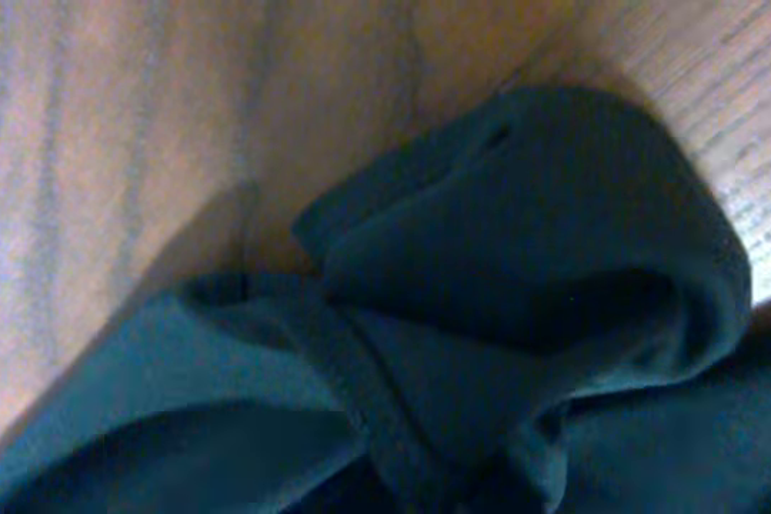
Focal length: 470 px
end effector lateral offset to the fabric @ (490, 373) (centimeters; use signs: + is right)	1.0
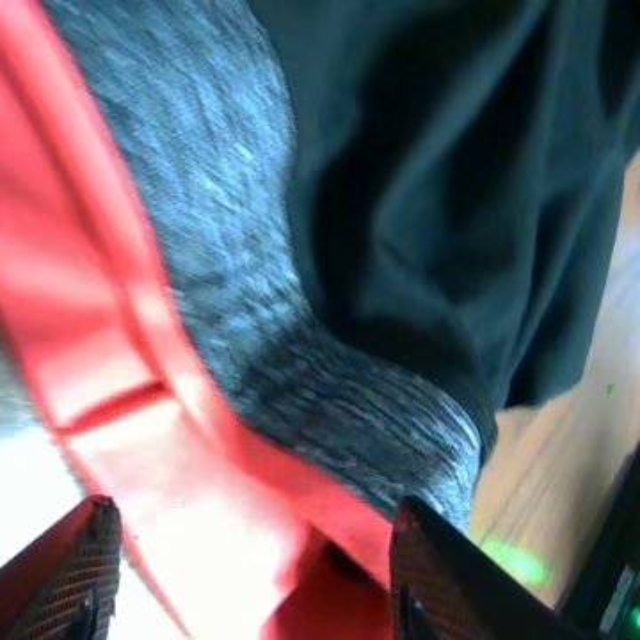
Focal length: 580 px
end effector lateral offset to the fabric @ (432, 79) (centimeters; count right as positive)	5.4
